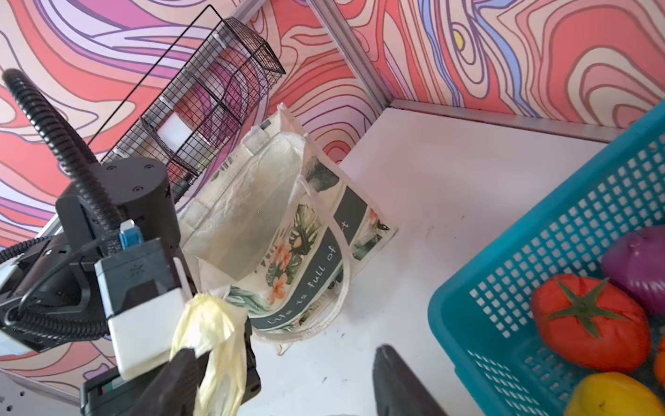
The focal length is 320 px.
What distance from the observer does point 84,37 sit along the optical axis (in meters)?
0.48

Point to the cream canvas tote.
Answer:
(271,215)

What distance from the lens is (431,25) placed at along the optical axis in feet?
1.81

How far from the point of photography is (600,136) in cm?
47.6

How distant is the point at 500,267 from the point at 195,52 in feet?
1.90

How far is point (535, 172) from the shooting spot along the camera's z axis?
1.593 feet

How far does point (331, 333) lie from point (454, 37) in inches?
19.48

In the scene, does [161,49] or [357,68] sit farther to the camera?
[357,68]

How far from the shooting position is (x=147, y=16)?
52.3cm

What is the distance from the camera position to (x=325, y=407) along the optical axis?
0.46 metres

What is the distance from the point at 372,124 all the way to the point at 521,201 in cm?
39.1

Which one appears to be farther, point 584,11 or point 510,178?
point 510,178

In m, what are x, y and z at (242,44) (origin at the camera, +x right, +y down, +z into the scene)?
(-0.185, -0.311, 0.596)

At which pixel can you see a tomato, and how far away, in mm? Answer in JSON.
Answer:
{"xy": [588, 322], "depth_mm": 308}

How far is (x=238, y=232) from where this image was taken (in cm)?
53.3

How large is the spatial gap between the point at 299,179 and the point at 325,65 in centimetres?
46.3

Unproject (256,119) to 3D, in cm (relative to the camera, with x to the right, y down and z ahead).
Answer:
(-17.9, -19.0, 69.5)

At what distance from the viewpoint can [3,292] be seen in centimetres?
20.8

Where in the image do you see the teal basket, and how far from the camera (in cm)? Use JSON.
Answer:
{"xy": [559, 235], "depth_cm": 34.8}

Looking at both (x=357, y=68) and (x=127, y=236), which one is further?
(x=357, y=68)
